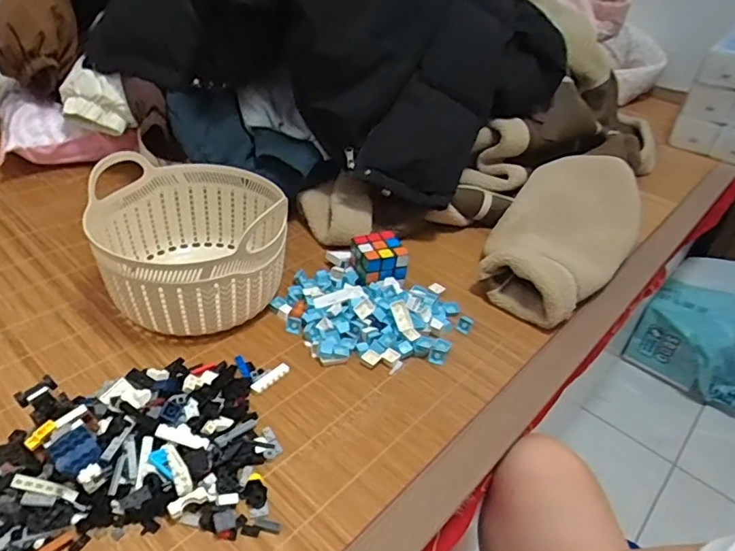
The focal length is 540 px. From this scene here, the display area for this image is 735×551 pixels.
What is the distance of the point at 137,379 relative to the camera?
56.1 centimetres

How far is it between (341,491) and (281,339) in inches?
8.32

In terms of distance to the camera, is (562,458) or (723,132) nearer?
(562,458)

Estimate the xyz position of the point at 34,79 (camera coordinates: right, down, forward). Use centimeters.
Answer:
(-54.0, -31.8, 87.9)

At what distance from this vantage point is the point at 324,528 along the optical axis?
0.47m

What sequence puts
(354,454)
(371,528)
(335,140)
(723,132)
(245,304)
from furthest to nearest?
(723,132), (335,140), (245,304), (354,454), (371,528)

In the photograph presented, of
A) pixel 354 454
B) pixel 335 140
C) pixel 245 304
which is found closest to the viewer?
pixel 354 454

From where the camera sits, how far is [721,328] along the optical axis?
1.26 metres

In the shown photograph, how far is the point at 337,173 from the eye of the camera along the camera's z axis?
2.813 ft

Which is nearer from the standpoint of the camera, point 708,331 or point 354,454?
point 354,454

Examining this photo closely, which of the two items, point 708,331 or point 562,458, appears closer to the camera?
point 562,458

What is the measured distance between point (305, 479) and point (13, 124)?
2.503 ft

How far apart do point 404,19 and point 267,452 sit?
73.5 centimetres

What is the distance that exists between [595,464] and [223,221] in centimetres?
93.3

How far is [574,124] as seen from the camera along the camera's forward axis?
1017 mm

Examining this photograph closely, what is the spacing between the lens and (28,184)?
0.87 metres

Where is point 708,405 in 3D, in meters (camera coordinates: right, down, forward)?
(0.808, 0.308, 1.286)

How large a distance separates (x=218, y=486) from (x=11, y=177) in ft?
2.25

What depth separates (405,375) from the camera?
2.025 feet

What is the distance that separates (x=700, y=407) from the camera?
1286 mm

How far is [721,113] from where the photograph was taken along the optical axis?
1.20 metres

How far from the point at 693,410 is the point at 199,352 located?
1.20 meters

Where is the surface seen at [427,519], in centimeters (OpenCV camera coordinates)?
(5.3, 21.8, 48.5)
